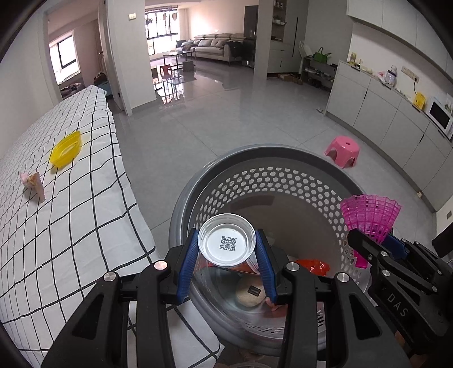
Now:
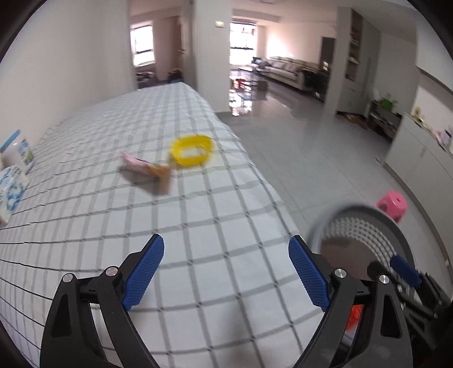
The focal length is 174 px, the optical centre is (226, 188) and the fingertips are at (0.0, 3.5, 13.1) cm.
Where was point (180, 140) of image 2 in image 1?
[61, 144]
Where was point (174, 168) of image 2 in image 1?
[54, 172]
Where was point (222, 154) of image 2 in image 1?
[92, 143]
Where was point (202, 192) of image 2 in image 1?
[66, 188]
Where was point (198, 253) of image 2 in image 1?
[56, 249]
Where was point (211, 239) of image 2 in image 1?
[64, 232]
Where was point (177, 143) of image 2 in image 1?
[58, 147]
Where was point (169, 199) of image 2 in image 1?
[45, 204]
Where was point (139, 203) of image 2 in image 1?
[30, 215]
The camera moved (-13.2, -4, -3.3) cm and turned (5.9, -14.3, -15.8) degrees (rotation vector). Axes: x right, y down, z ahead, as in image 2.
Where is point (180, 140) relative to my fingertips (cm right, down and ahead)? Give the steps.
Match in image 1: (61, 144)
Lens distortion: too large to triangulate
Depth ≈ 30.7 cm
Right of the camera ≈ -8.6 cm
Down from the camera ≈ -9.0 cm
From the fingertips = (right, down, depth) - fingertips = (-8.6, -9.0, 30.7) - (0.0, 3.5, 13.1) = (-8.6, -12.5, 17.6) cm
Between the fingers? no
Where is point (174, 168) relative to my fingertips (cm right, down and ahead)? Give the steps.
Match in image 1: (54, 172)
Lens distortion: too large to triangulate
Depth ≈ 27.7 cm
Right of the camera ≈ -8.6 cm
Down from the camera ≈ -3.4 cm
From the fingertips = (right, down, depth) - fingertips = (-8.6, -3.4, 27.7) - (0.0, 3.5, 13.1) = (-8.6, -6.9, 14.6) cm
Between the fingers? no
